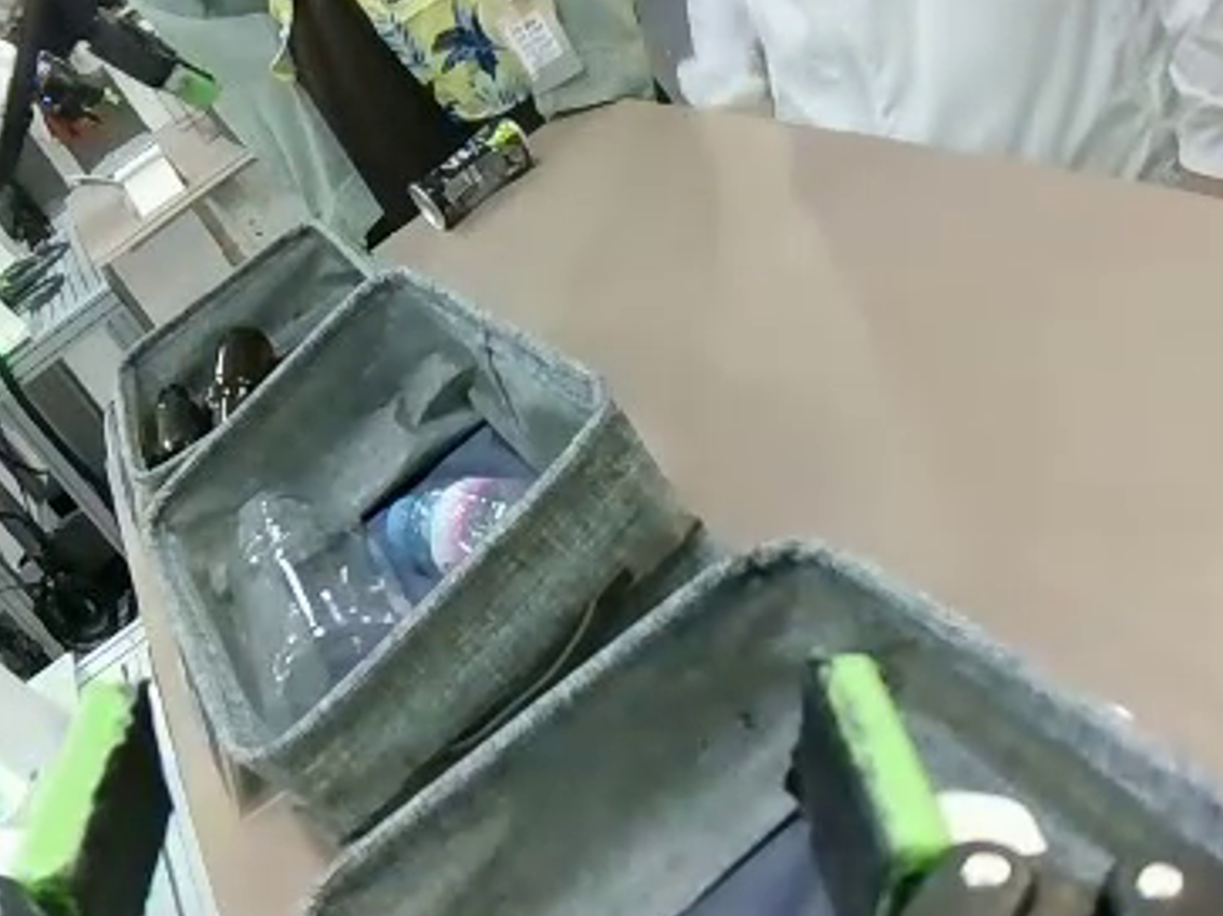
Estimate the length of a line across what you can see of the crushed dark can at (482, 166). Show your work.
True size ≈ 11.7 cm
Edges: (421, 214), (523, 136)
Size in the image = sqrt((523 - 421)^2 + (214 - 136)^2) = 128 px
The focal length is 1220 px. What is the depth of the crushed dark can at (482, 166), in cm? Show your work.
Depth = focal length * true size / size in the image = 1220 * 11.7 / 128 = 111.5 cm
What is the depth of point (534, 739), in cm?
39.1
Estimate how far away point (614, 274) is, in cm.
83.5
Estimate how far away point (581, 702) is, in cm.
39.4
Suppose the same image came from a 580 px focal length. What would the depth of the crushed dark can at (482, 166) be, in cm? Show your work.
Depth = focal length * true size / size in the image = 580 * 11.7 / 128 = 53.0 cm
